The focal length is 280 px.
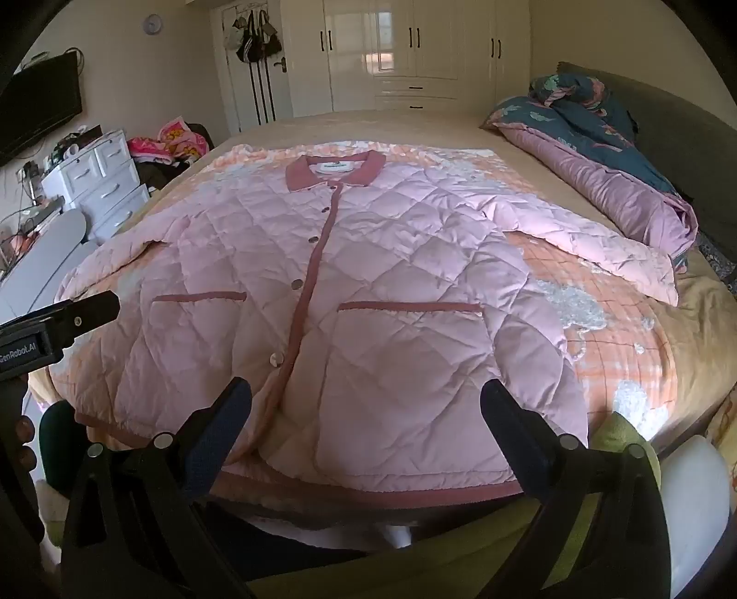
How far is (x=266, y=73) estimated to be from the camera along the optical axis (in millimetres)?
2230

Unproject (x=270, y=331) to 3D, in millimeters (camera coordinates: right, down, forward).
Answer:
(-85, 25, 241)

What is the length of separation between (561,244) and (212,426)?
467 mm

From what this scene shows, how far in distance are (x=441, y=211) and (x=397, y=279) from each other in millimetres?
173

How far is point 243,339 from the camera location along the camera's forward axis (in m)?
0.234

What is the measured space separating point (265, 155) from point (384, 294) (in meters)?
0.730

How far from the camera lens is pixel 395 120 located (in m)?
1.167

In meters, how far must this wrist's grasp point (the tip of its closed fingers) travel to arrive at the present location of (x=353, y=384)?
0.082

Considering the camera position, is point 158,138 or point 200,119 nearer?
point 158,138

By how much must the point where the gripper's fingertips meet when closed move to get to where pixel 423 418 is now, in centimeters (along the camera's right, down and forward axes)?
(3.8, 4.3, 5.3)

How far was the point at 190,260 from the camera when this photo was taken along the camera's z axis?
0.339 meters

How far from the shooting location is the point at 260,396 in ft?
0.667

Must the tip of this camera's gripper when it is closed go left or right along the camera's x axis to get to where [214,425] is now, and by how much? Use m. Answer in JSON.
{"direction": "left", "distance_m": 0.048}

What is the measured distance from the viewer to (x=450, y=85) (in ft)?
6.538

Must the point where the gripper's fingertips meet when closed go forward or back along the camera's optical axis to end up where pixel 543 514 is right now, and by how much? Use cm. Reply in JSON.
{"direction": "back", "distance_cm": 8.8}

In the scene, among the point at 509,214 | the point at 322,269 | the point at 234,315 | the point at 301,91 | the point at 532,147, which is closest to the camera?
the point at 234,315

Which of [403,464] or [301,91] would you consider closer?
[403,464]

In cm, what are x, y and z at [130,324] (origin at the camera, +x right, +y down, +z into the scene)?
(-28.1, 2.5, 24.9)

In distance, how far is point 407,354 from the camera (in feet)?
0.721

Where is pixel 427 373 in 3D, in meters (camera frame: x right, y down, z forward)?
(0.046, 0.053, 0.206)

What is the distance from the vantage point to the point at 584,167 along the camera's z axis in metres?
0.577

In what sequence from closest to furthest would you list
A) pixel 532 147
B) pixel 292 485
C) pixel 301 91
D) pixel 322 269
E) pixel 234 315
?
1. pixel 292 485
2. pixel 234 315
3. pixel 322 269
4. pixel 532 147
5. pixel 301 91

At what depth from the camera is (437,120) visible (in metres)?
1.216

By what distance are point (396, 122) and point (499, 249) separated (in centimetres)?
111.2

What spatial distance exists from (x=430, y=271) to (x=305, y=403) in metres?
0.188

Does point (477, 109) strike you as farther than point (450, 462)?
Yes

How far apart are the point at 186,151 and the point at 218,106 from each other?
4.658ft
